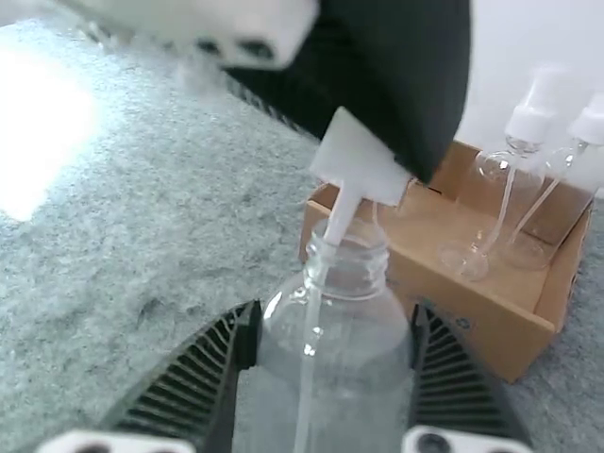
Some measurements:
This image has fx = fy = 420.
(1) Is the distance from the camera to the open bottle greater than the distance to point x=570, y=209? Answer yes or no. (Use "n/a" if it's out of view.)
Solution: No.
